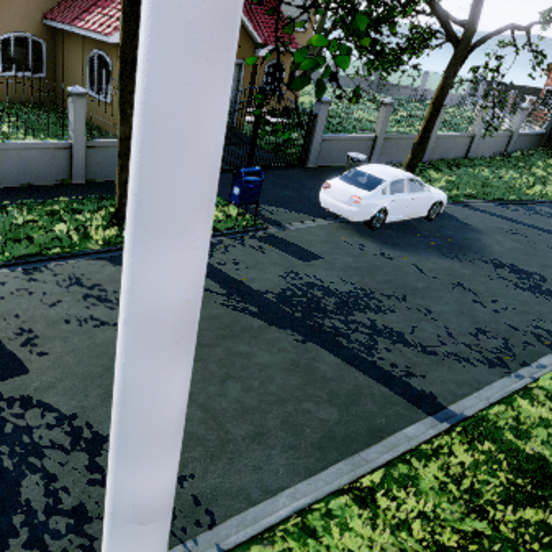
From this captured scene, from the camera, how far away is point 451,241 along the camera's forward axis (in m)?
15.8

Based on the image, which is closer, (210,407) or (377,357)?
(210,407)

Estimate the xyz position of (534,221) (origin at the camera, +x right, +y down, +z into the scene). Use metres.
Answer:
(8.49, -1.73, 19.35)

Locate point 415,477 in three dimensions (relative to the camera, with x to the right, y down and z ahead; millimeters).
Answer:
(1723, 2590, 6895)

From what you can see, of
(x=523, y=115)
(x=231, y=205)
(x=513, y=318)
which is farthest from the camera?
(x=523, y=115)

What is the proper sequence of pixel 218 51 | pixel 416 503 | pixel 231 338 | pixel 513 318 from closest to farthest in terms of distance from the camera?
1. pixel 218 51
2. pixel 416 503
3. pixel 231 338
4. pixel 513 318

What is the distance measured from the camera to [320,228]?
14886 mm

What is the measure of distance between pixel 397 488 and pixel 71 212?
9.35m

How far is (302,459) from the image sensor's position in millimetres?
6727

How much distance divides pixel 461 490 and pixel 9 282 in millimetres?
7951

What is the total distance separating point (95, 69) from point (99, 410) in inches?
650

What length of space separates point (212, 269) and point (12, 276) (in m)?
4.05

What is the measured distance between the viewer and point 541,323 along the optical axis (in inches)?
471

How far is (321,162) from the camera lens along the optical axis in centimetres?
2095

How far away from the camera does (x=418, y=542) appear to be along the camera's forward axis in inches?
233

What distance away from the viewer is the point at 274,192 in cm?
1680

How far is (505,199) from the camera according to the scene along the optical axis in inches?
856

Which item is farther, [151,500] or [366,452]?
[366,452]

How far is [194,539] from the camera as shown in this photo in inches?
209

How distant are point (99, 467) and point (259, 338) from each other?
391cm

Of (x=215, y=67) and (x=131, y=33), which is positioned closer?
(x=215, y=67)

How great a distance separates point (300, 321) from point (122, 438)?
8325mm

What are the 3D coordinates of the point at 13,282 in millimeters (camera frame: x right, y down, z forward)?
(-4854, 123, 9066)
